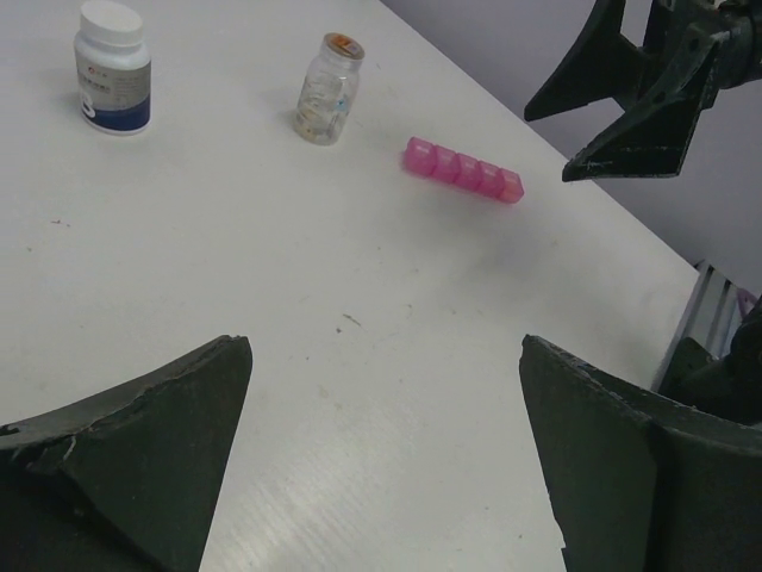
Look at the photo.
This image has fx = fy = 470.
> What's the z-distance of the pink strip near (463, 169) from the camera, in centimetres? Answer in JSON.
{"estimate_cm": 51.2}
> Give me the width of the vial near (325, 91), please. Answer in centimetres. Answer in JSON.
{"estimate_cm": 5.0}
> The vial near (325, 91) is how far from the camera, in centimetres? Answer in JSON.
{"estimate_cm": 43.2}
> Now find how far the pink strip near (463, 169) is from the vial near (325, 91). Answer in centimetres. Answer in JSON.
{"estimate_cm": 17.1}
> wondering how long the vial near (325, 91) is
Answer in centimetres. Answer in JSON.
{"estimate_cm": 10.2}
